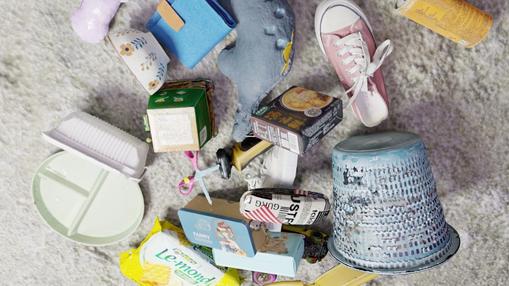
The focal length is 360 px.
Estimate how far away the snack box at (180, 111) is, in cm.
63.9
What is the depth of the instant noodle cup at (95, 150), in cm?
65.3
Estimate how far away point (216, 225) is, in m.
0.685
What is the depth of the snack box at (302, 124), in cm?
60.0
